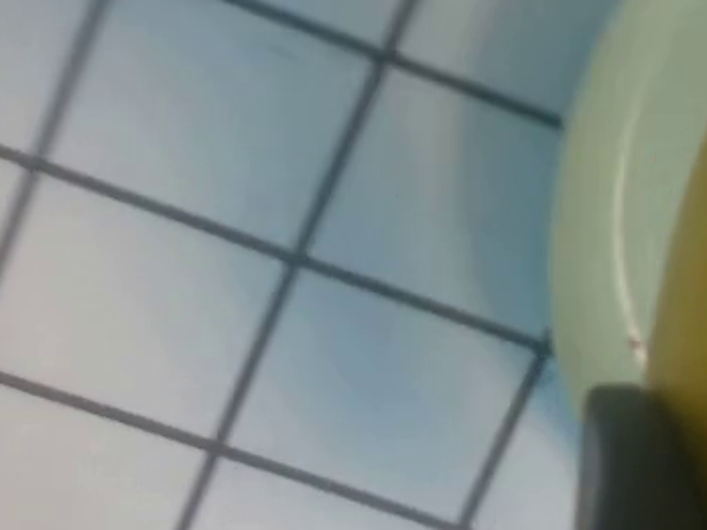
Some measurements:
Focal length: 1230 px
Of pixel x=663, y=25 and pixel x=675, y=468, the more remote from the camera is pixel x=663, y=25.
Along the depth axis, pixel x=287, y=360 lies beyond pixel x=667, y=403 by 4.9 in.
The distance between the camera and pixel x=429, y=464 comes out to 9.2 in.
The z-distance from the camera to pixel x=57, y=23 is 8.5 in.
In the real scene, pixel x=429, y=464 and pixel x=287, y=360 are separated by 1.3 in, point to point.
